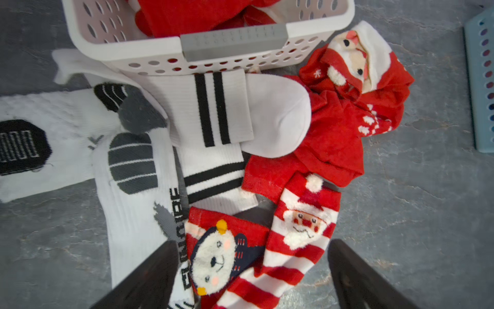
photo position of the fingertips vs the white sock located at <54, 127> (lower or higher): lower
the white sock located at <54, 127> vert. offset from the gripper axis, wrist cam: up by 3.4 cm
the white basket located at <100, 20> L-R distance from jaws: left by 11.7 cm
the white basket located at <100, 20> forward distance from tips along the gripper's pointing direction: 10.3 cm
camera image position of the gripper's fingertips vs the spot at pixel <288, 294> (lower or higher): higher
